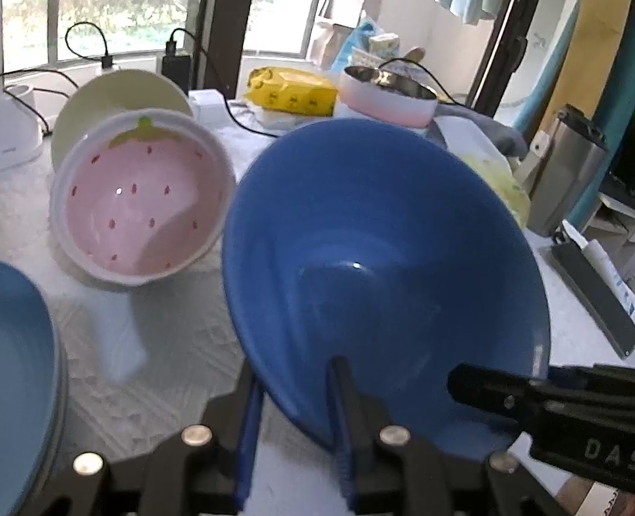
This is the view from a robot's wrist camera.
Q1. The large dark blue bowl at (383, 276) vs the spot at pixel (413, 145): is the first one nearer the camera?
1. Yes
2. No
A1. 2

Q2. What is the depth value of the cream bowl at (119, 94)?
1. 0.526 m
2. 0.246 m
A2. 2

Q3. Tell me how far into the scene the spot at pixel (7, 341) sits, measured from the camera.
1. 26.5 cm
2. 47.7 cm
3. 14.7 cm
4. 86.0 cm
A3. 3

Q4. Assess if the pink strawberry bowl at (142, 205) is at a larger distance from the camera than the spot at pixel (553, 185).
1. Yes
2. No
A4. 2

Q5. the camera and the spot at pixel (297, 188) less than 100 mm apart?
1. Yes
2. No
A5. 2

